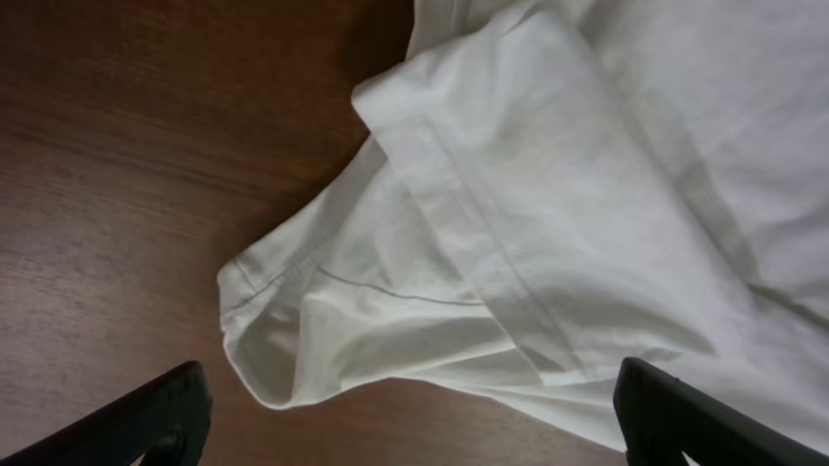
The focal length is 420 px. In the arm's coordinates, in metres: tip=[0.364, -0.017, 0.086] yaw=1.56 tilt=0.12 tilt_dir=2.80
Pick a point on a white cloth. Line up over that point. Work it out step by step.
White cloth: at (567, 224)
Where the gripper would land: (406, 244)
Error right in the image ≈ 0.068 m
Error up in the image ≈ 0.010 m
Image right, in the arm's axes = (cos(yaw), sin(yaw)) = (cos(1.56), sin(1.56)) = (0.011, 1.000)
Image up, in the arm's axes = (-sin(yaw), cos(yaw)) = (-1.000, 0.011)
Move = error right * image right + error up * image up = 0.068 * (0.011, 1.000) + 0.010 * (-1.000, 0.011) = (-0.009, 0.068) m
New position = tip + move = (0.364, -0.017) + (-0.009, 0.068) = (0.355, 0.051) m
Distance to move = sqrt((-0.009)^2 + 0.068^2) = 0.069 m
Lined up before the move (within 0.02 m)? 0.069 >= 0.02, so no
